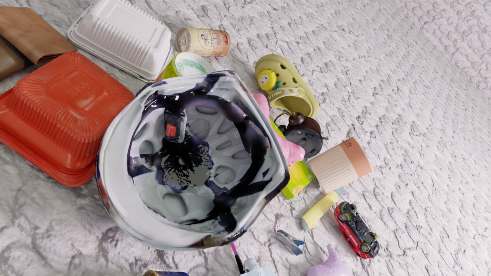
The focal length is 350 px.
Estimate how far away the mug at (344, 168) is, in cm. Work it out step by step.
Edges: (316, 177), (364, 152)
True span ≈ 11.5 cm
Span in pixels = √((364 - 316)² + (177 - 152)²) = 54 px
Distance = focal length × true span / span in pixels = 350 × 11.5 / 54 = 74.5 cm
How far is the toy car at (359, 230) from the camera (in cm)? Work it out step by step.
Edges: (337, 205), (374, 256)
True span ≈ 12.9 cm
Span in pixels = √((374 - 337)² + (256 - 205)²) = 63 px
Distance = focal length × true span / span in pixels = 350 × 12.9 / 63 = 71.7 cm
